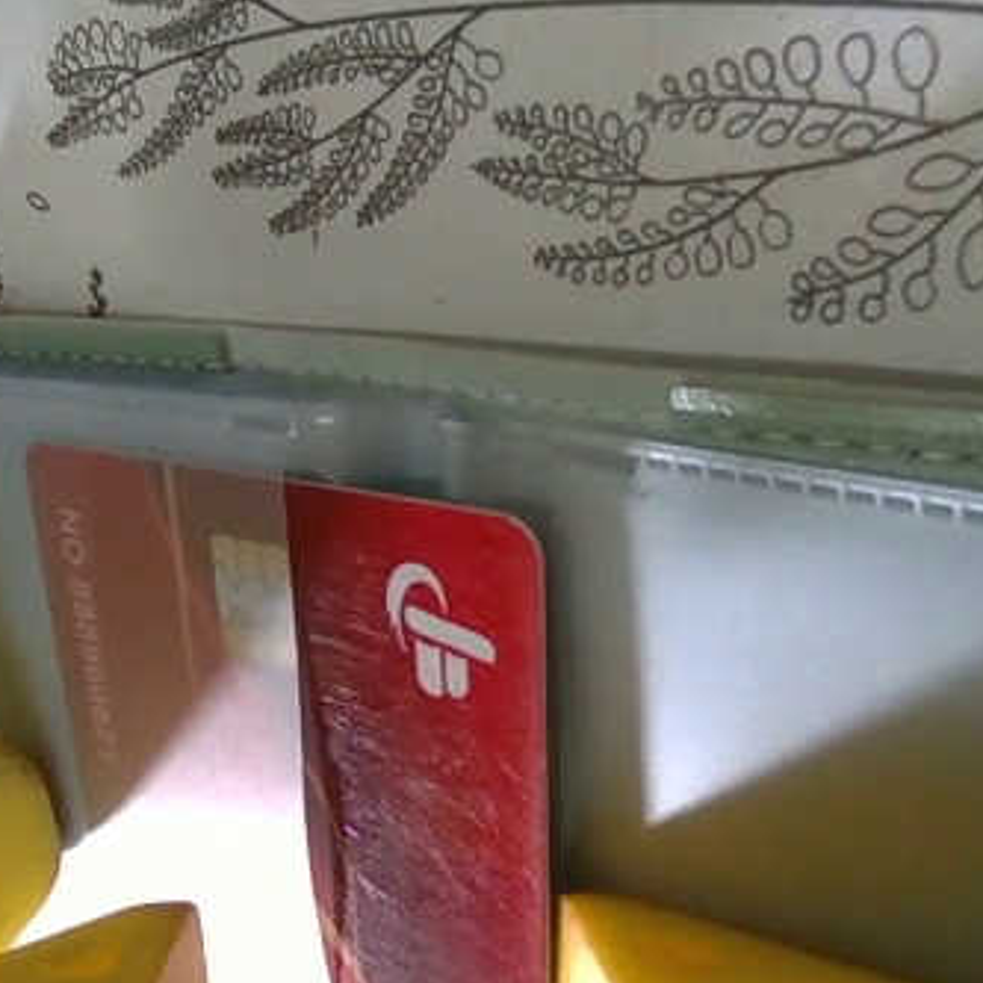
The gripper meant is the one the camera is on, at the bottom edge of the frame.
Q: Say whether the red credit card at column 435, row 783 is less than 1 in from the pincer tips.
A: Yes
